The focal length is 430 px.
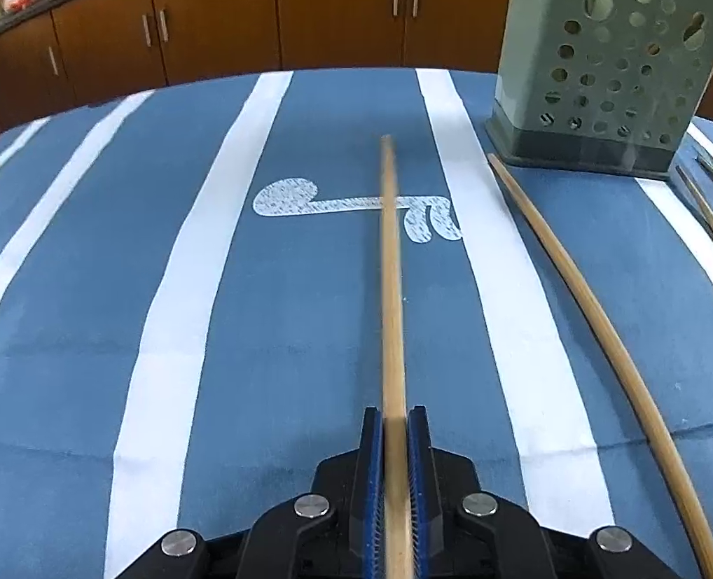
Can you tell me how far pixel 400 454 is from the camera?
114 mm

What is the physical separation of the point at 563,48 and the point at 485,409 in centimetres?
18.1

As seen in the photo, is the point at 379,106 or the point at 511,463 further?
the point at 379,106

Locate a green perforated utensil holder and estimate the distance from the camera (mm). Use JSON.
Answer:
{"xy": [615, 67], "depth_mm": 180}

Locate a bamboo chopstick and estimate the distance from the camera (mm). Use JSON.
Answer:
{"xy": [389, 277], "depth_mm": 165}

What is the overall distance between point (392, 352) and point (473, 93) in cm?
24.9

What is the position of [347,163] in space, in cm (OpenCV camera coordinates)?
(-0.6, -6.9, 23.0)

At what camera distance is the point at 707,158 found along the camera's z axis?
0.266 meters

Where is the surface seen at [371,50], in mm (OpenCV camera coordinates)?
(32, -736, 1190)

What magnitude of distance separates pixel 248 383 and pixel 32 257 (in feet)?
0.527

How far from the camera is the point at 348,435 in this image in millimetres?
126

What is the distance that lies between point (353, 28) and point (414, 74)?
100.7 centimetres

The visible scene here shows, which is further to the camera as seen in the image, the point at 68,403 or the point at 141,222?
the point at 141,222

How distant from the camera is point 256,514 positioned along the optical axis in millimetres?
109

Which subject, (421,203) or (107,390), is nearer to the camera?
(107,390)

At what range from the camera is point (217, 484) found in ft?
0.378

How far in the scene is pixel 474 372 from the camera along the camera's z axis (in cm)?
14.0

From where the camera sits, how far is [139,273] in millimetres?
177

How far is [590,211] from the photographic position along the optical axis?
0.662ft
